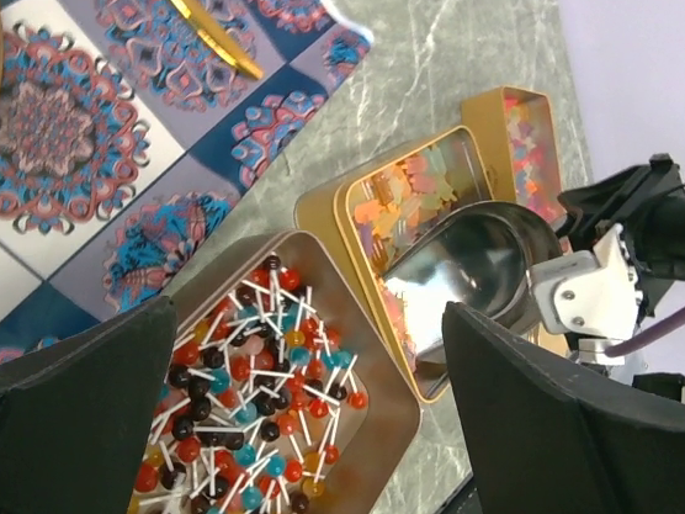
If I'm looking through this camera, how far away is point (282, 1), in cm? About 37.0 cm
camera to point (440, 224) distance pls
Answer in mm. About 428 mm
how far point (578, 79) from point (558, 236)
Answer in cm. About 50.5 cm
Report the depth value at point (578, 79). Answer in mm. About 779 mm
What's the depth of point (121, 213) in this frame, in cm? About 27.7 cm
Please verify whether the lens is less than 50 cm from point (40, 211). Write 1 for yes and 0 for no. 1
